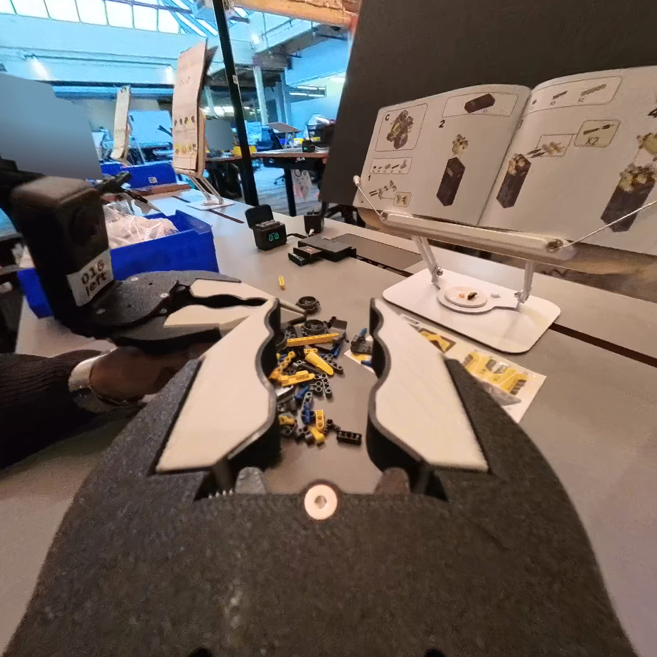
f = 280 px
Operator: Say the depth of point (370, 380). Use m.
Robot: 0.317 meters from the camera.
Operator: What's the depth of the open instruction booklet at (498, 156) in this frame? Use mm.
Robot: Close to 278 millimeters.
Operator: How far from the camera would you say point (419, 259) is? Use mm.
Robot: 593 millimeters.
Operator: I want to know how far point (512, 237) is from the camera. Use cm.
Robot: Depth: 26.7 centimeters.
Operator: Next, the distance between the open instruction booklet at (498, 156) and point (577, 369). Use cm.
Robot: Somewhere around 24.9 centimeters.
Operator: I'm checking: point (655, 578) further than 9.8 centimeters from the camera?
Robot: Yes.
